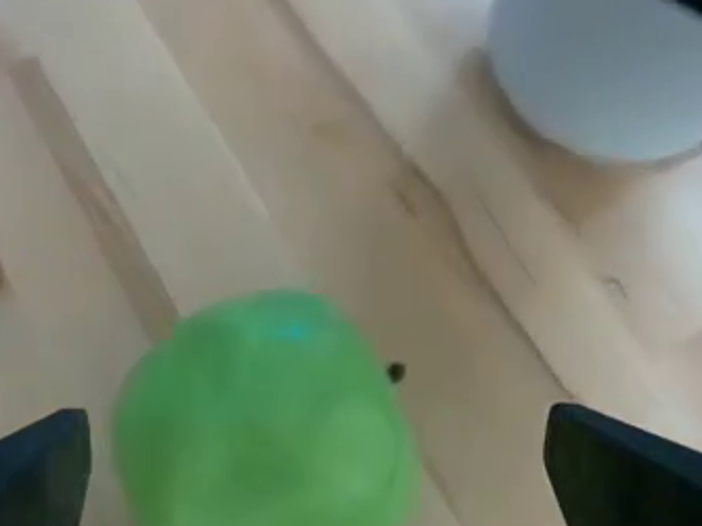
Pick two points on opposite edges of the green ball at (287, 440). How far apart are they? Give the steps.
Physical size ≈ 6.6 cm
Opposite edges: (130, 503), (395, 398)
Size in the image = √((395 − 130)² + (503 − 398)²) = 285 px
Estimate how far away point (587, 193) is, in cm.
24.6
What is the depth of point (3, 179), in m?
0.23
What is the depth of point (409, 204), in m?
0.24
